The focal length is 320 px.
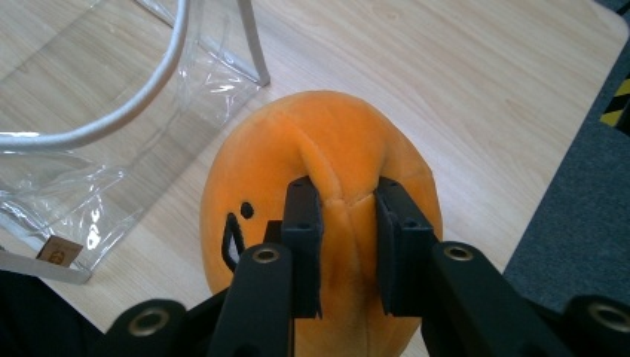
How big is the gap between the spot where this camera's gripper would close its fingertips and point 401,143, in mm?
46

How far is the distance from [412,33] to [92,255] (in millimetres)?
387

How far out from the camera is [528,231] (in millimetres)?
1001

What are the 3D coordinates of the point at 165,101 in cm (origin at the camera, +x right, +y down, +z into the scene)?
(-14.7, -7.5, 31.8)

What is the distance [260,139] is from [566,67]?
405mm

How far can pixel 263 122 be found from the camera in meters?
0.127

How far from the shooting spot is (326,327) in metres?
0.092

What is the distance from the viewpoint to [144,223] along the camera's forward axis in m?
0.287

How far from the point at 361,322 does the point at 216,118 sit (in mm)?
272

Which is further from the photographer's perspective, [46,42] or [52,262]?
[46,42]

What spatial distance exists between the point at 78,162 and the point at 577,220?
50.81 inches

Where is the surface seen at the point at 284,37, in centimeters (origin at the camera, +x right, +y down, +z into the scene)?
(-3.2, -15.1, 34.6)

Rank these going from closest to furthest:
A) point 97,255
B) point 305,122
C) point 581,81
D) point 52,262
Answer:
point 305,122
point 52,262
point 97,255
point 581,81

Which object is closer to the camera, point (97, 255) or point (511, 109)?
point (97, 255)

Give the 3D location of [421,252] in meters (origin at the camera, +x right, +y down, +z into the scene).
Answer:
(0.025, 0.017, 0.074)

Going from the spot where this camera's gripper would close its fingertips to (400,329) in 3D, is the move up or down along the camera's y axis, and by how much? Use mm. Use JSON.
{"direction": "down", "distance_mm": 39}

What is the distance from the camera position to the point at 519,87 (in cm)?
35.2

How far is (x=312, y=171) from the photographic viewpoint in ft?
0.318

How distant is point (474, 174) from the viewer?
1.057 feet

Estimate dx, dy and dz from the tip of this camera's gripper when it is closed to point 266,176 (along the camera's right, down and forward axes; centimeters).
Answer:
(-2.6, -0.7, 0.6)

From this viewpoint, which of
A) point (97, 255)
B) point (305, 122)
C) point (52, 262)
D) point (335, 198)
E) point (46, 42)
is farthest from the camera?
point (46, 42)

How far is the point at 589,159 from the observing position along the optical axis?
1081 millimetres

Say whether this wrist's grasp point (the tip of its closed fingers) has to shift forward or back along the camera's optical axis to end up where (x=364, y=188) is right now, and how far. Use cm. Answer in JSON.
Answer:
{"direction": "back", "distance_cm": 1.9}

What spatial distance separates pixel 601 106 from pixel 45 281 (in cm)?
155.5

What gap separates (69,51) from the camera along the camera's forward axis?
32.5cm

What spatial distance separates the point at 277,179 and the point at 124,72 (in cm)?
29.4

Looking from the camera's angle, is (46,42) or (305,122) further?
(46,42)
